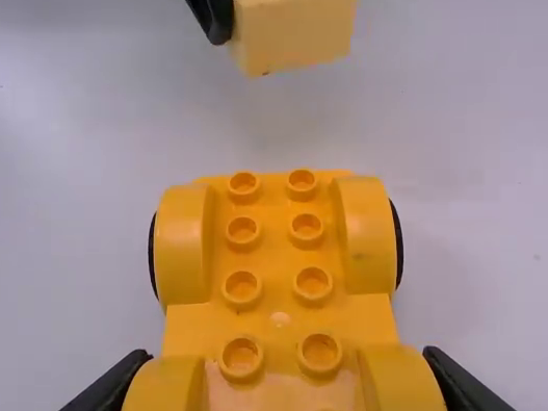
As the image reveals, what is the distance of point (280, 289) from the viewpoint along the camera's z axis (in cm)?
9.6

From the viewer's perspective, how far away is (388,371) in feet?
0.244

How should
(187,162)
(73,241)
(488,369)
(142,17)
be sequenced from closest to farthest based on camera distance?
(488,369), (73,241), (187,162), (142,17)

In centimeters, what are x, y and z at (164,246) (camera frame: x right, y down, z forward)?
(-2.5, 0.9, 9.5)

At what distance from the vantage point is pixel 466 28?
8.55 inches

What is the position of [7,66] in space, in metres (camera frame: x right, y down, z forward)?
(-0.131, -0.069, 0.206)

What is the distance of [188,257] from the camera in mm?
94

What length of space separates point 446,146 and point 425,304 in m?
0.071

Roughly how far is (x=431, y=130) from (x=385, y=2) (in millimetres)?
120

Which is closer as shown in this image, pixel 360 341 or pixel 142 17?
pixel 360 341

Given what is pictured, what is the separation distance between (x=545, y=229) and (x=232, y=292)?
0.333 feet

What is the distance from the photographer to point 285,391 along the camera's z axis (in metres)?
0.082

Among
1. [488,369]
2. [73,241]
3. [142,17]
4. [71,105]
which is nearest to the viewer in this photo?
[488,369]

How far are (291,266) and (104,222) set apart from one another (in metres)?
0.071

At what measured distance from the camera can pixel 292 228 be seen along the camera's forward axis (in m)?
0.102

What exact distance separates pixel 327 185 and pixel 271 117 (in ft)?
0.214

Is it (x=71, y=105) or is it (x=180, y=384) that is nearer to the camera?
(x=180, y=384)

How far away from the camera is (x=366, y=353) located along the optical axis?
0.081 m

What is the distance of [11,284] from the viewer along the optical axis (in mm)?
121

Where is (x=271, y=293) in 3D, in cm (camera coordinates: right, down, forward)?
(0.0, 2.1, 9.5)

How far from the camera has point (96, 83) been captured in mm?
192

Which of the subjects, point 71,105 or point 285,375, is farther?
point 71,105

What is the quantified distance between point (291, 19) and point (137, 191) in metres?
0.077
